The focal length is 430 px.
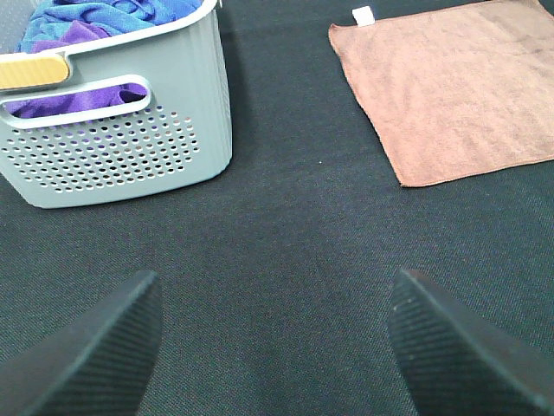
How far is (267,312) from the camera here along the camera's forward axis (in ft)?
1.214

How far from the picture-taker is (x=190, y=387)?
1.097 ft

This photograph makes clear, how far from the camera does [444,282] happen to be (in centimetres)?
38.0

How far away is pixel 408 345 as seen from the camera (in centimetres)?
10.8

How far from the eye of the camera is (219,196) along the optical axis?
0.457 meters

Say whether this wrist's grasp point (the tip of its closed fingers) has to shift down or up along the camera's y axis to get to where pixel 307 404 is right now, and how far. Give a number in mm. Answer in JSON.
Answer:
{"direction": "down", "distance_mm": 129}

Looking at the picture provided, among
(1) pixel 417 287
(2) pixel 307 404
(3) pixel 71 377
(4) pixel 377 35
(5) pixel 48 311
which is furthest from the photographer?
(4) pixel 377 35

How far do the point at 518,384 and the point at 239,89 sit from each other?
1.771 feet

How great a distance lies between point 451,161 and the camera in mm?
473

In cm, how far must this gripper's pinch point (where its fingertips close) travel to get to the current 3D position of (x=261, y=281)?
27.4

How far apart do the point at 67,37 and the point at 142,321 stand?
1.560 ft

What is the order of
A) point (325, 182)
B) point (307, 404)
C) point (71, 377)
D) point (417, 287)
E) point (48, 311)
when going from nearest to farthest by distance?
point (71, 377)
point (417, 287)
point (307, 404)
point (48, 311)
point (325, 182)

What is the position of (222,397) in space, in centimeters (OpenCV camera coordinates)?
(-4.0, 15.9, 32.9)

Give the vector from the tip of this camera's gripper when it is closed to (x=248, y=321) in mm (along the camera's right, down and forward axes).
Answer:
(-23, 82, 245)

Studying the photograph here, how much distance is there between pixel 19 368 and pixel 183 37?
298 millimetres

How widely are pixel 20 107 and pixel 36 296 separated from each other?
6.77 inches

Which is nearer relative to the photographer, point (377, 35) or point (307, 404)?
point (307, 404)

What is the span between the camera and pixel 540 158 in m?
0.470

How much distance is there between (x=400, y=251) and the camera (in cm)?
40.3

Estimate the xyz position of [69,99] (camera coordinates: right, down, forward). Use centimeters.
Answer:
(-20.9, -9.1, 43.8)

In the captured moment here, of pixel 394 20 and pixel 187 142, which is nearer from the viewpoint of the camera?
pixel 187 142

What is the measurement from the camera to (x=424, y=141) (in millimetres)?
495

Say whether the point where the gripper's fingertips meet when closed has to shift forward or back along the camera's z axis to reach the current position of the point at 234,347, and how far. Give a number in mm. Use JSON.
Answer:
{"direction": "forward", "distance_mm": 232}

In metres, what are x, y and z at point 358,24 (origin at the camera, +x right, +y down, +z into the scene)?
(0.128, -0.253, 0.662)

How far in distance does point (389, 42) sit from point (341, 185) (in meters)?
0.287

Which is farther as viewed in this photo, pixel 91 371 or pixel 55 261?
pixel 55 261

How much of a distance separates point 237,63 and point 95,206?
0.288 metres
